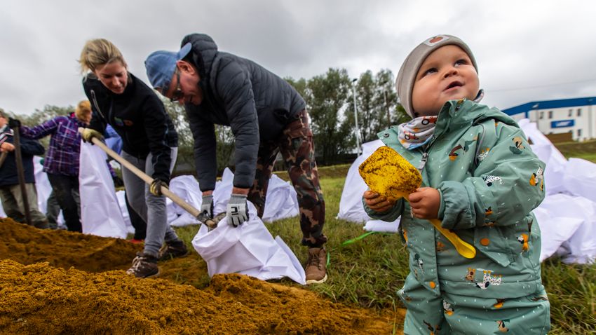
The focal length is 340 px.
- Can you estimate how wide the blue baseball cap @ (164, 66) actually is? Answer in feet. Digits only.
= 0.5
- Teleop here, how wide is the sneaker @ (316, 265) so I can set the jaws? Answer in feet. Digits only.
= 0.4
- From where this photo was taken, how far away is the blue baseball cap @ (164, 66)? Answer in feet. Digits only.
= 5.9
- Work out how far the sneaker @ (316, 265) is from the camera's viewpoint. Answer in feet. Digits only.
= 6.9
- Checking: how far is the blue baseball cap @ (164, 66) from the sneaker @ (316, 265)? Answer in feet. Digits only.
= 4.7
